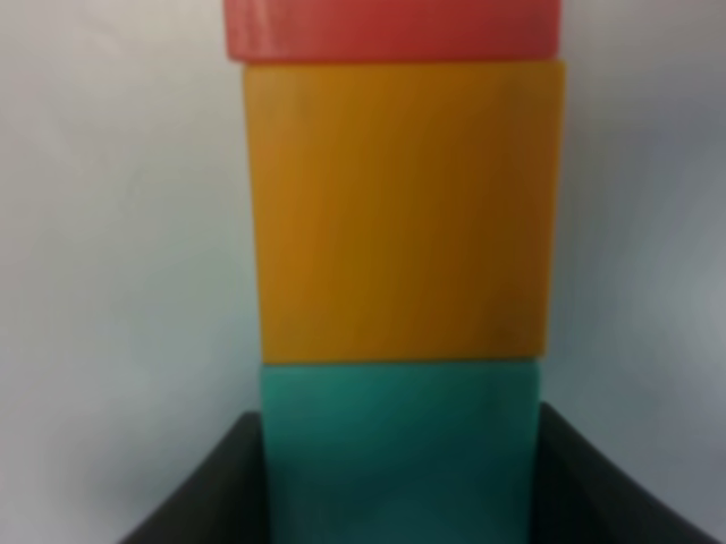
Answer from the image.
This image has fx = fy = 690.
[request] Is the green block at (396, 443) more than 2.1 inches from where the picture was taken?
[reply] yes
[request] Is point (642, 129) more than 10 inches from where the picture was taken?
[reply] no
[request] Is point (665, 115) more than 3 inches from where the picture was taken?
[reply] yes
